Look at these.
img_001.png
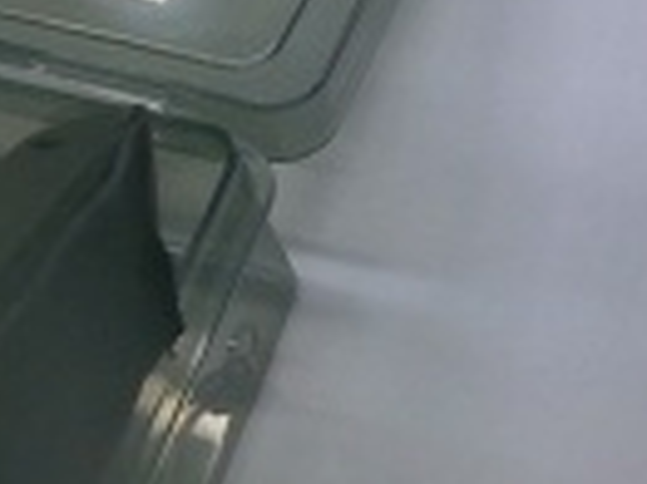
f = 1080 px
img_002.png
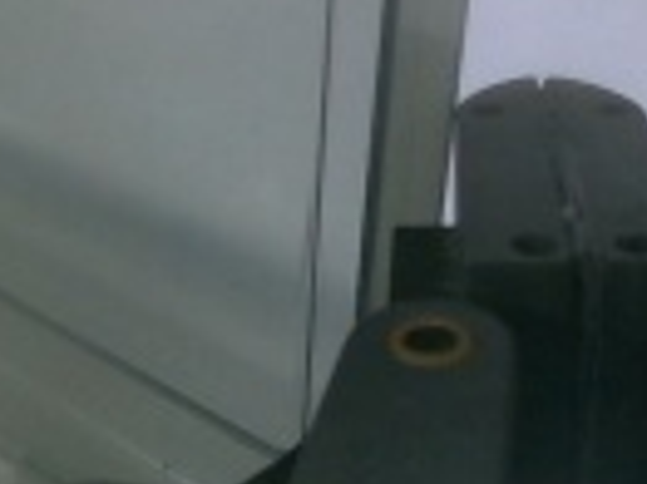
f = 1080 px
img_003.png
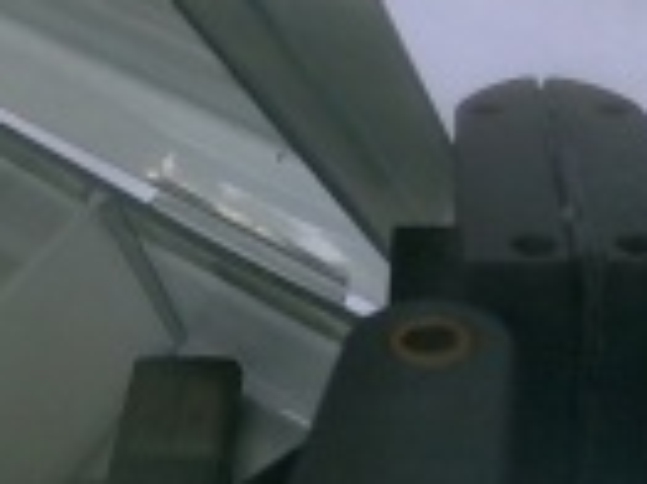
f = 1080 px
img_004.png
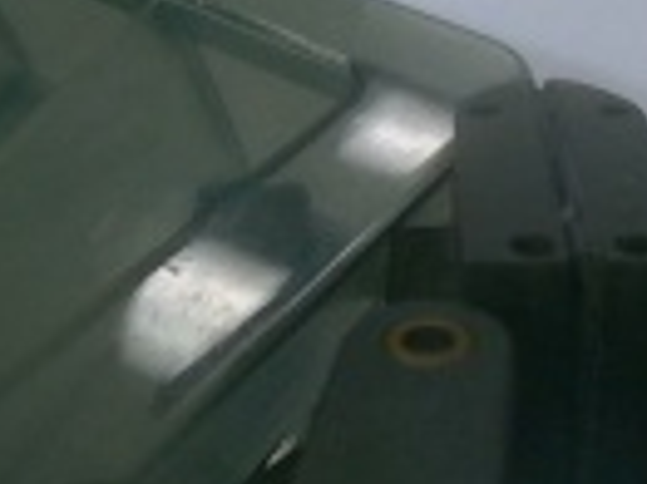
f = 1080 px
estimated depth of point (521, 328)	78 mm
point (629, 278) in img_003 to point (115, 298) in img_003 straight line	92 mm
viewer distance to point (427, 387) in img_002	65 mm
